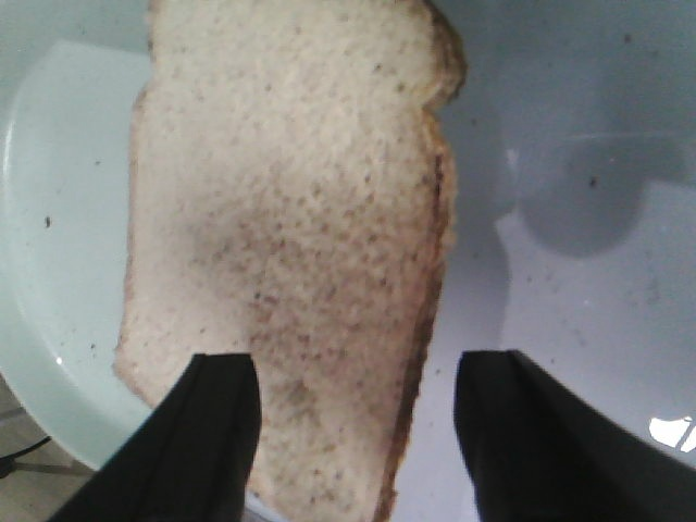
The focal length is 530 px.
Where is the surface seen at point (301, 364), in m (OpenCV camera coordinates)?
(-0.011, 0.030, 0.138)

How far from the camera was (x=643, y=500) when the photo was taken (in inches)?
2.59

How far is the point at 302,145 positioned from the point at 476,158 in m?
0.050

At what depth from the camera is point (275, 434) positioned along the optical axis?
0.143 meters

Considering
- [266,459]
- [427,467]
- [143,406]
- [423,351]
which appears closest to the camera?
[423,351]

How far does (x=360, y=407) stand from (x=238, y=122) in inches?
3.12

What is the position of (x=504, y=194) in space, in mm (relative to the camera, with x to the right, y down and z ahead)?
(44, -15, 148)

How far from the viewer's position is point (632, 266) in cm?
13.6

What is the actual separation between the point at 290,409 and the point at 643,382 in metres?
0.091

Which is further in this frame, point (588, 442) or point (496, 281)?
point (496, 281)

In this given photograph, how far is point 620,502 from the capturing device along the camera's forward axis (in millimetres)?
67

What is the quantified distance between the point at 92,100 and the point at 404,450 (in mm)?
171

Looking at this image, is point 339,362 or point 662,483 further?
point 339,362

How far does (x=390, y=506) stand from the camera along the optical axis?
0.430ft

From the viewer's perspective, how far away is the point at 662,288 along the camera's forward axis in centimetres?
13.4

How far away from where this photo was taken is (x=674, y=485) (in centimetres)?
6.9

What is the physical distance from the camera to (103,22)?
198 millimetres

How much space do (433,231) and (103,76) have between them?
0.495 ft

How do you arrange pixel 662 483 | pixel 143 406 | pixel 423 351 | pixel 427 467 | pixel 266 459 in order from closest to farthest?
pixel 662 483
pixel 423 351
pixel 266 459
pixel 427 467
pixel 143 406

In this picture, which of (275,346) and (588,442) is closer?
(588,442)

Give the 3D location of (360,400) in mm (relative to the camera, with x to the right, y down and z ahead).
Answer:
(4, 37, 129)

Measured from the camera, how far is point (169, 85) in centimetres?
15.3

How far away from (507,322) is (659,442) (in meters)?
0.047
